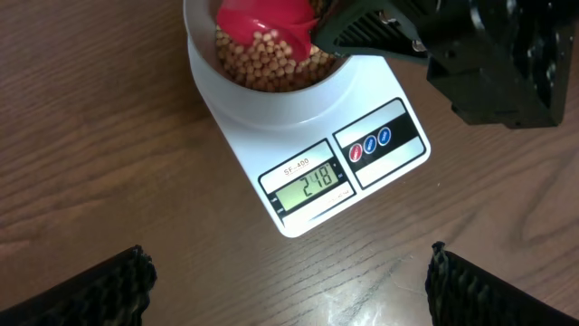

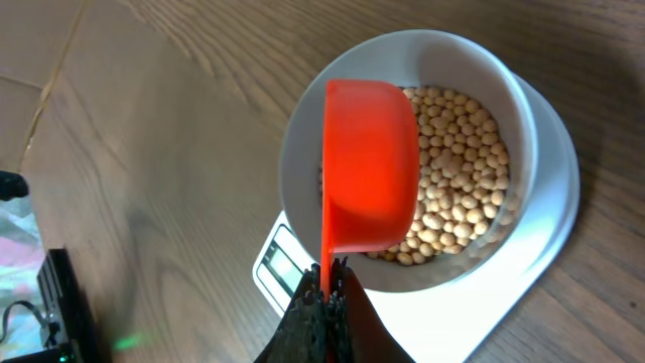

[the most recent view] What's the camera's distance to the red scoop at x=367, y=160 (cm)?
9.5 cm
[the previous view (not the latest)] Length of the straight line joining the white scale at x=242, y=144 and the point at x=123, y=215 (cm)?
12.7 cm
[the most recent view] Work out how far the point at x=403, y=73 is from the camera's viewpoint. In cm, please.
17.2 cm
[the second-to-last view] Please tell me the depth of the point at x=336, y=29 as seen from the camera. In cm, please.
14.1 cm
